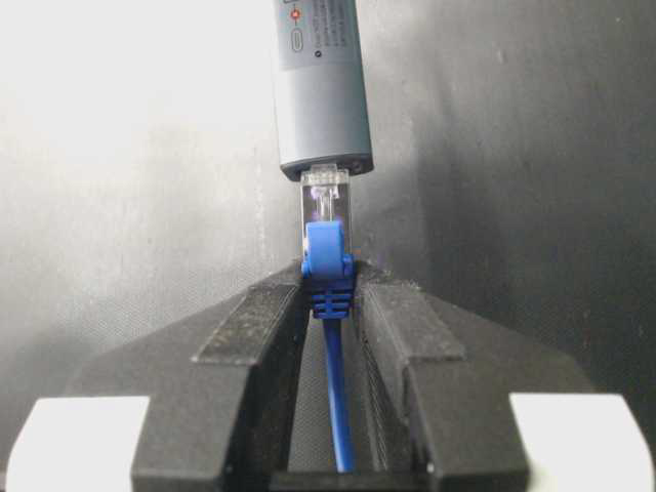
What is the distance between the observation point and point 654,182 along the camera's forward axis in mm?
202

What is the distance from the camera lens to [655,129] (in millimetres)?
208

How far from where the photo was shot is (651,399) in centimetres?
18.0
